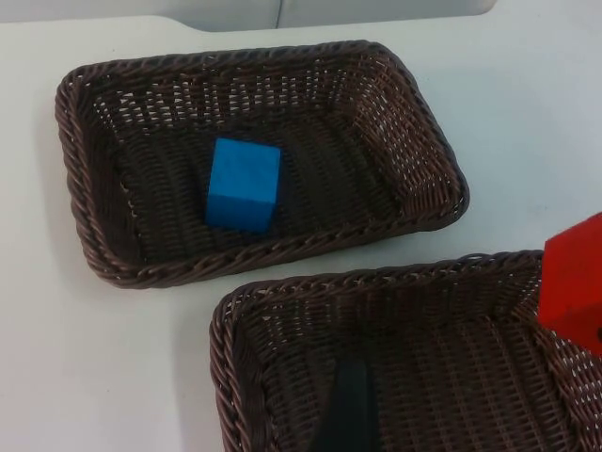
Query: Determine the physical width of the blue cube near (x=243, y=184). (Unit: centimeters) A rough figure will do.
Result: 5
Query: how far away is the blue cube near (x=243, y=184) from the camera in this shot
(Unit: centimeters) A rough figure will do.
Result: 42
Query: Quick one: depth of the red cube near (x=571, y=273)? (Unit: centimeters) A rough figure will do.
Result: 28
